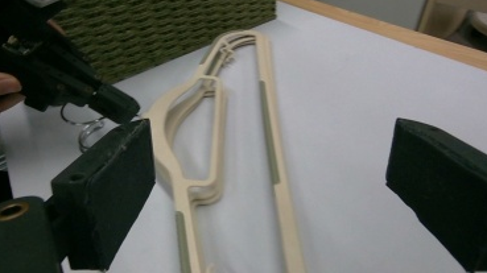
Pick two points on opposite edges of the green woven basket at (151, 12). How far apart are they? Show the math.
Real span: about 31.2 cm
Opposite edges: (57, 19), (268, 19)
Apparent span = 268 - 57 = 211 px
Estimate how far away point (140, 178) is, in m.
0.086
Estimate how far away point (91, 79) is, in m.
0.264
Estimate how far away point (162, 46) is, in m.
0.401
